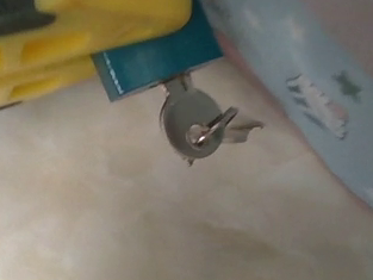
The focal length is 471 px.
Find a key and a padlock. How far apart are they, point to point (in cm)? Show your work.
Key: at (190, 122), depth ≈ 9.1 cm
Padlock: at (151, 68), depth ≈ 8.5 cm
Offset across the image ≈ 1.2 cm
Depth offset = 9.1 − 8.5 = 0.6 cm
Straight-line distance = √(offset across the image² + depth offset²) = √(1.2² + 0.6²) = 1.3 cm
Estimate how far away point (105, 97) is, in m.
0.135
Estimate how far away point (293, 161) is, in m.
0.126
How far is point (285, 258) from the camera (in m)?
0.122
